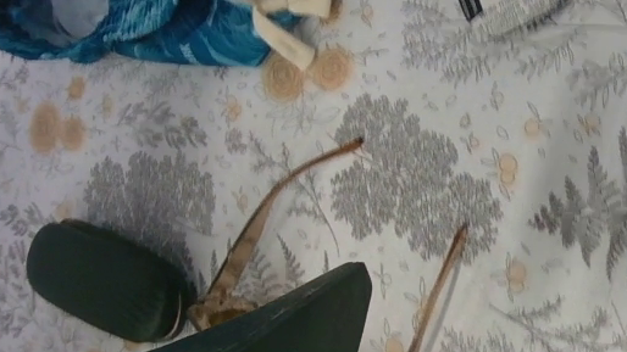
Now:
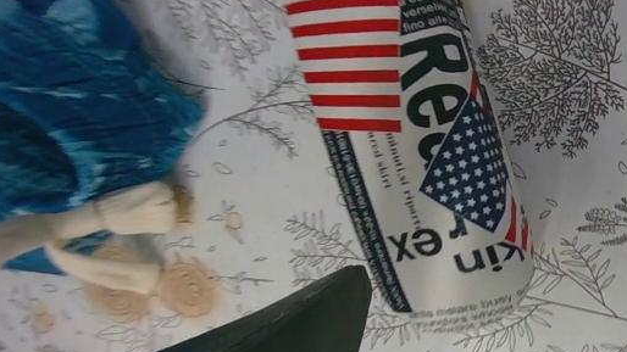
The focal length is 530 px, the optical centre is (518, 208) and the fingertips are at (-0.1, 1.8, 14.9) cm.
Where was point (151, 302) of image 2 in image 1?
[305, 83]
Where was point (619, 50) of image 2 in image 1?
out of view
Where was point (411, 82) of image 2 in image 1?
out of view
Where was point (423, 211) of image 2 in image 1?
out of view
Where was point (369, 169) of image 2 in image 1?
out of view
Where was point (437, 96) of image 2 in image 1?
out of view
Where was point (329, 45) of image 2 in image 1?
out of view
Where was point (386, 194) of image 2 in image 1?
out of view
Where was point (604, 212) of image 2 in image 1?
out of view
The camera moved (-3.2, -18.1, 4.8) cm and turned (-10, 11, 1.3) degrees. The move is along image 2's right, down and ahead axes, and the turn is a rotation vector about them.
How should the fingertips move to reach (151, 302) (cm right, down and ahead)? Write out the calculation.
Match in image 1: (305, 83)
Lens distortion: small
Without the rotation = (305, 83) rotated by (10, -11, -1.3) degrees = (152, -33)
Disparity in y = -33 − 302 = -335 px
Pixels from centre = -33 − 208 = -241 px
Depth = (focal length × move down − pixels from centre × move ahead) / disparity = (530 × (-18.1) − (-241) × 4.8) / (-335) = (-9593 − (-1156.8)) / (-335) = -8436.2 / (-335) = 25.2 cm
Right of the camera ≈ -17.7 cm
Down from the camera ≈ 4.6 cm
Offset = (right, down, depth) − fingertips = (-17.7, 4.6, 25.2) − (-0.1, 1.8, 14.9) = (-17.6, 2.8, 10.3) cm
Between the fingers? no
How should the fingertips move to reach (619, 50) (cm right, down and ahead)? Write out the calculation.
Match in image 1: out of view, so can't triangulate
Estimated depth ≈ 19.0 cm
Right of the camera = (x − centre x) × depth / focal length = (619 − 518) × 19.0 / 530 = 3.6 cm
Down from the camera = (y − centre y) × depth / focal length = (50 − 208) × 19.0 / 530 = -5.7 cm
Offset = (right, down, depth) − fingertips = (3.6, -5.7, 19.0) − (-0.1, 1.8, 14.9) = (3.7, -7.5, 4.1) cm
Between the fingers? no
